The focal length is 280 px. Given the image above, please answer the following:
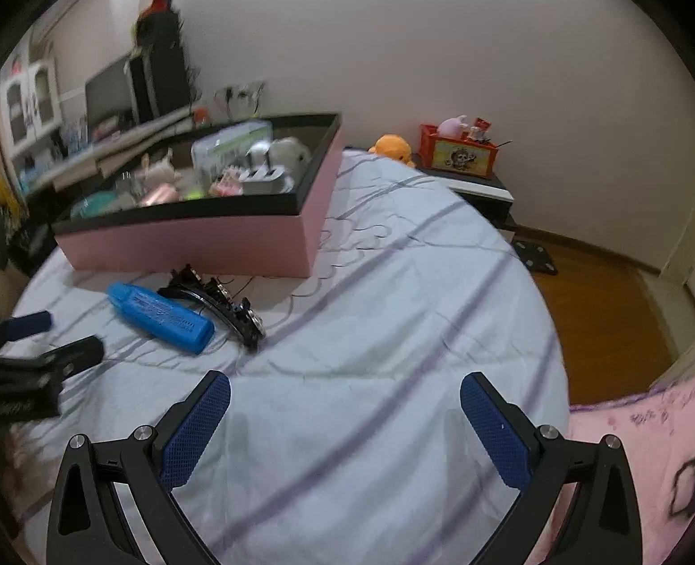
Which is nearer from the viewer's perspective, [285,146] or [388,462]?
[388,462]

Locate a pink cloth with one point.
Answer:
(640, 442)

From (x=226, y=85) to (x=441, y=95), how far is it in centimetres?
101.5

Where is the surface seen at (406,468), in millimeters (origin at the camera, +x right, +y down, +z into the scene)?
(25, 75, 92)

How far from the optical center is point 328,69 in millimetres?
958

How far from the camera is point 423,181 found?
27.0cm

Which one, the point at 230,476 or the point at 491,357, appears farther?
the point at 491,357

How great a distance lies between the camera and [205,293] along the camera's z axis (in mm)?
149

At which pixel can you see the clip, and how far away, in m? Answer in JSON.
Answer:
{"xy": [224, 305], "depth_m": 0.146}

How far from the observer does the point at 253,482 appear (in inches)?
3.42

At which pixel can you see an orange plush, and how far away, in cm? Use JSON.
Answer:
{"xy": [394, 148], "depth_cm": 95.7}

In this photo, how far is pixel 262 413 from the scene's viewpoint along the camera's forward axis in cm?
11.0

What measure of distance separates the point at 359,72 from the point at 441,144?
491mm

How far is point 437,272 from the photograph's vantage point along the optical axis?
0.569 feet

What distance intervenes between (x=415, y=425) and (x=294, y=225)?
11.7 cm

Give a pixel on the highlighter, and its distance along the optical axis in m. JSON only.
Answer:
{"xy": [161, 317], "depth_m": 0.134}

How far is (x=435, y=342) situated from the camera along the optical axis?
0.448 ft

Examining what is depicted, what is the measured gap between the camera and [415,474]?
90mm

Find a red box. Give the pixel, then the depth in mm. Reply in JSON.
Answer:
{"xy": [459, 153], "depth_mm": 995}

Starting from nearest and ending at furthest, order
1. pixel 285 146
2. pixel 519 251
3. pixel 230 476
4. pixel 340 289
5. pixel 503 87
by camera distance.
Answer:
pixel 230 476 < pixel 340 289 < pixel 285 146 < pixel 503 87 < pixel 519 251

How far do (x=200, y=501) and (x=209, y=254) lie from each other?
0.469ft

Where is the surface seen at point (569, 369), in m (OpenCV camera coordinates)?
(0.927, 0.345, 0.824)
